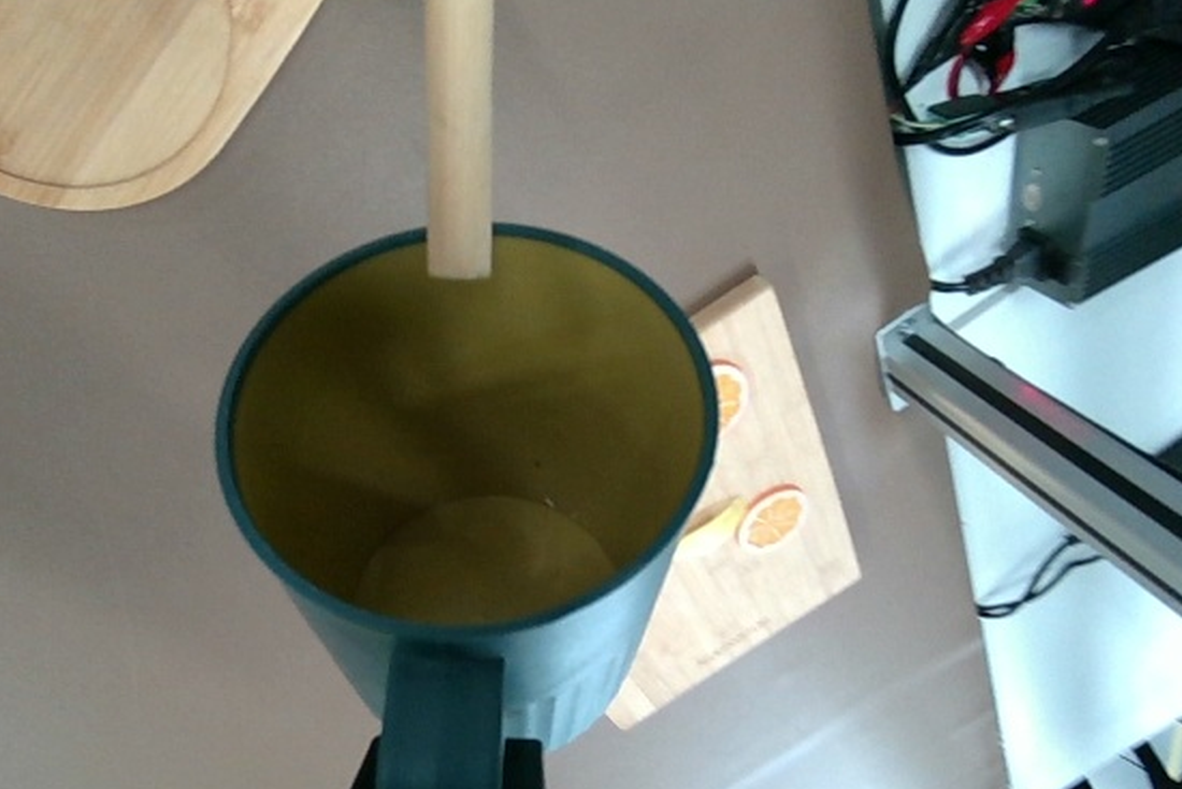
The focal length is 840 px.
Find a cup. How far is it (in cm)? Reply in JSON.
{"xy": [463, 465], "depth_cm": 19.4}
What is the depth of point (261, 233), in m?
0.36
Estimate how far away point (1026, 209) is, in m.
0.51
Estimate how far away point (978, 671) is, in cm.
94.4
